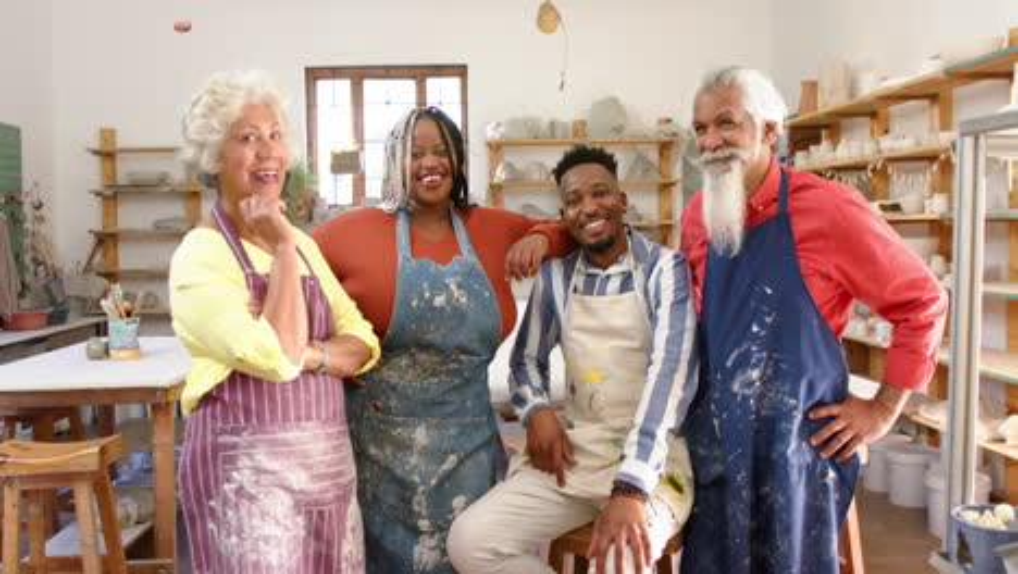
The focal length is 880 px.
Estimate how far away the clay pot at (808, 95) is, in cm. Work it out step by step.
Edges: (808, 80), (807, 113)
Physical size ~ 25.0 cm
Size in the image = sqrt((808 - 807)**2 + (113 - 80)**2) = 33 px
Distance from the camera = focal length * physical size / size in the image = 880 * 25.0 / 33 = 666.7 cm
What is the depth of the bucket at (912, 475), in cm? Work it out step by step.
Edges: (911, 443), (911, 508)
Physical size ~ 35.5 cm
Size in the image = 508 - 443 = 65 px
Distance from the camera = focal length * physical size / size in the image = 880 * 35.5 / 65 = 480.6 cm
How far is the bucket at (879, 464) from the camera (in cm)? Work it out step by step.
Edges: (893, 433), (868, 490)
Physical size ~ 36.5 cm
Size in the image = sqrt((893 - 868)**2 + (490 - 433)**2) = 62 px
Distance from the camera = focal length * physical size / size in the image = 880 * 36.5 / 62 = 518.1 cm
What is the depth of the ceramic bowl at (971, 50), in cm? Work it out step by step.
Edges: (940, 57), (1004, 39)
Physical size ~ 33.5 cm
Size in the image = sqrt((1004 - 940)**2 + (57 - 39)**2) = 66 px
Distance from the camera = focal length * physical size / size in the image = 880 * 33.5 / 66 = 446.7 cm
